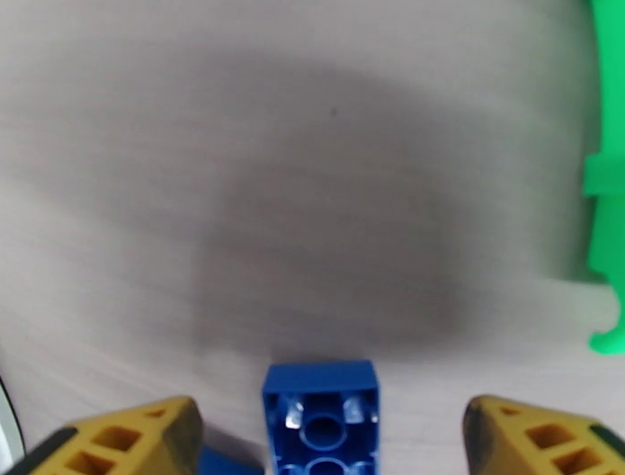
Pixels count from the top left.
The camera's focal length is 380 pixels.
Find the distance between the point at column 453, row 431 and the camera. 11.6cm
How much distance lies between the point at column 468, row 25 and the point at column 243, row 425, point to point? 15.9cm
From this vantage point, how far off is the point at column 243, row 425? 11.7cm
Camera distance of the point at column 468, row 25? 10.5cm
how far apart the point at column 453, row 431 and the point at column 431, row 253 6.8cm
